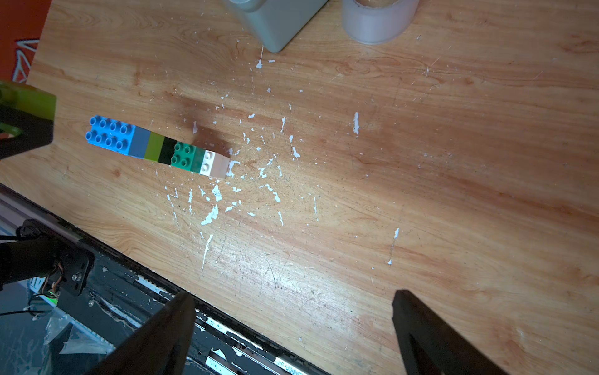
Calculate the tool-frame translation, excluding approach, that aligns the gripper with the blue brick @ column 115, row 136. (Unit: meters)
0.196 m left, 0.028 m up
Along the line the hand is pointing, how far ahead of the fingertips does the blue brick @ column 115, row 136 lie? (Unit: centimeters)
16.2 cm
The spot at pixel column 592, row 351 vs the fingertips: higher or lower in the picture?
lower
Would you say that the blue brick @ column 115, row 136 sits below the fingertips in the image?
no
